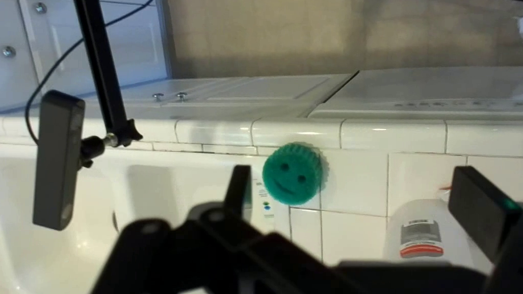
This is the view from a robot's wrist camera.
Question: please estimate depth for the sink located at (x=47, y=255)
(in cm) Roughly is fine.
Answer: 115

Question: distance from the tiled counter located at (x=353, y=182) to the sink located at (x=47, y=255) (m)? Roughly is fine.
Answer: 1.03

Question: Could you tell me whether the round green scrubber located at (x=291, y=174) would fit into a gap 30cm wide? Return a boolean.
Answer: True

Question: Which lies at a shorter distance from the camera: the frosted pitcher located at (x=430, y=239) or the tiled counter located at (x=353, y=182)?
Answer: frosted pitcher

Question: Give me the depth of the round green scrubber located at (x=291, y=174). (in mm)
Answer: 613

